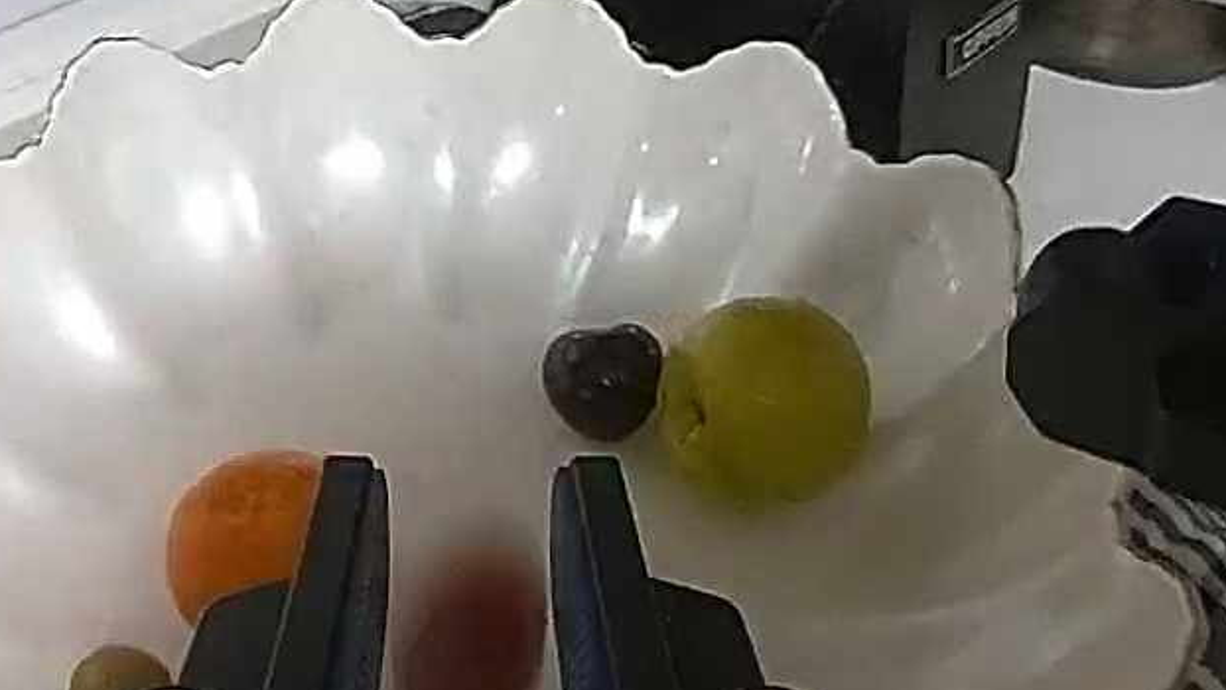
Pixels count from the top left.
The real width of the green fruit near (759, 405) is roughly 4.7 centimetres.
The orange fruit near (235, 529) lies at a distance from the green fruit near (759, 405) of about 11.0 centimetres.
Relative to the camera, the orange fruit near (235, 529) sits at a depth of 22.5 centimetres.
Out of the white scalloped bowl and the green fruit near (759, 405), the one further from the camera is the white scalloped bowl.
